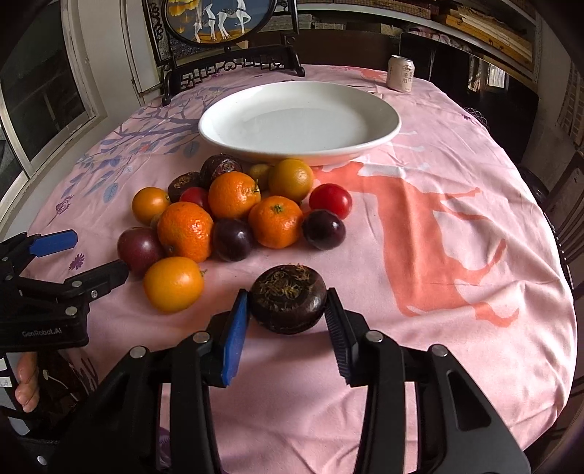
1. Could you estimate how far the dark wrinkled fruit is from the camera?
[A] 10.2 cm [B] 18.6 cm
A
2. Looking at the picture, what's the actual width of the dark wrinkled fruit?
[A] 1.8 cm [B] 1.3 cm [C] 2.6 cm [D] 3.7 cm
D
